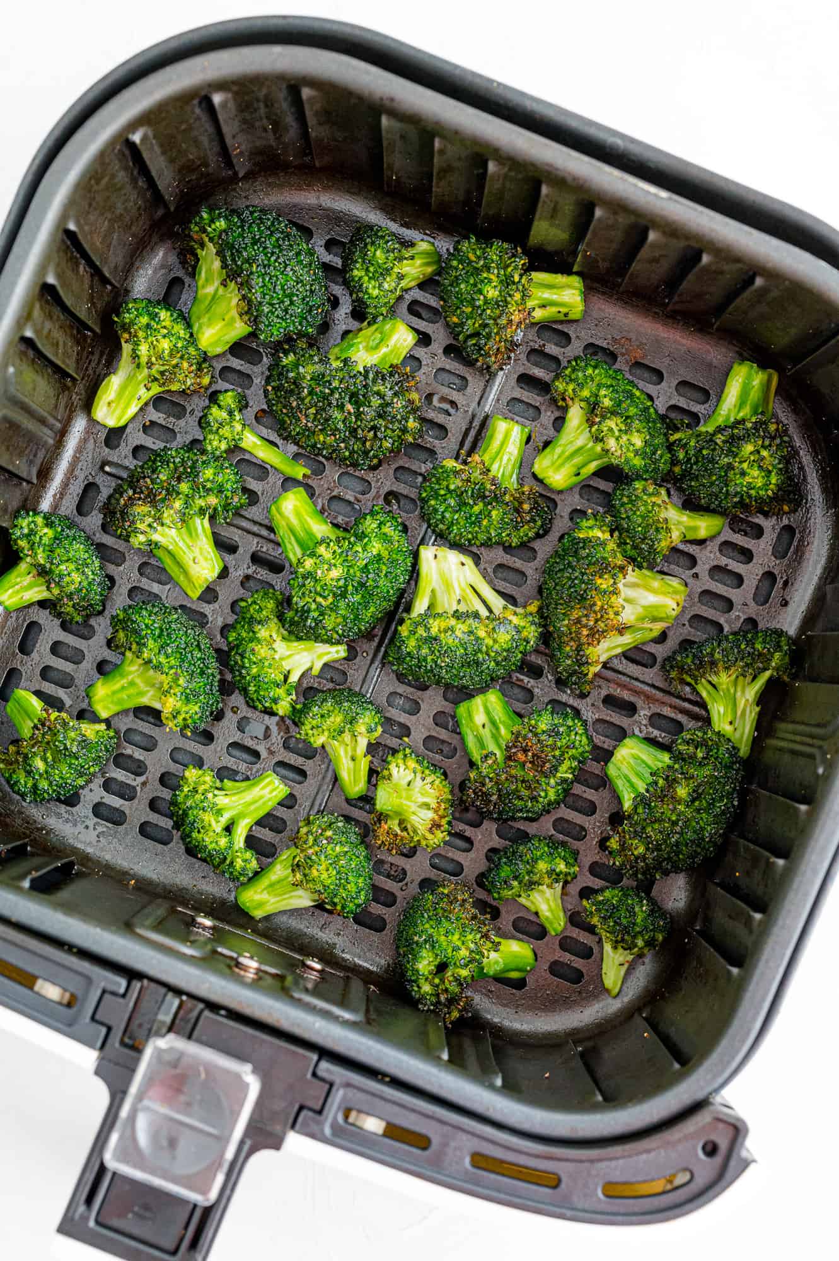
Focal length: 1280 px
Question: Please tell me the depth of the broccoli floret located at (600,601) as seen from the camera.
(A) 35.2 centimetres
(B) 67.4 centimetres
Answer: A

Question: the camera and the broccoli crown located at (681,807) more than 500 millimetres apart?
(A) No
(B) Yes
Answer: A

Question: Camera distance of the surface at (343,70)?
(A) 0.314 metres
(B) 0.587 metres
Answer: A

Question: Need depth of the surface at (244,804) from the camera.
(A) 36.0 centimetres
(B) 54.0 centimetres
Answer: A

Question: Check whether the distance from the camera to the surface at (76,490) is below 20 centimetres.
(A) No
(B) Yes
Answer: A

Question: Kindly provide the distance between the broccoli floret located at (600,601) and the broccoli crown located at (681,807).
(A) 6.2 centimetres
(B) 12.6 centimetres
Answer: A

